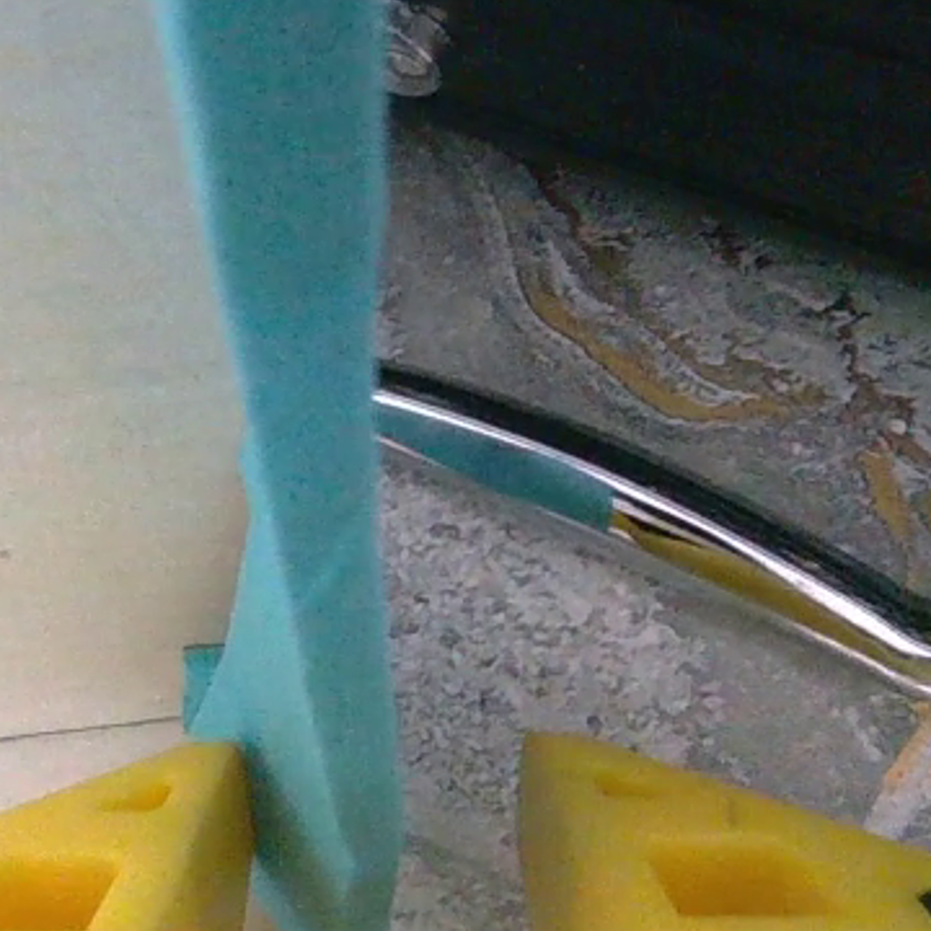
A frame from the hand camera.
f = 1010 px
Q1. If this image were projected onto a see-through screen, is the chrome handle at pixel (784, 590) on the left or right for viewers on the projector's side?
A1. Right.

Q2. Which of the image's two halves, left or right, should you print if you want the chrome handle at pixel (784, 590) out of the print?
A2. Left.

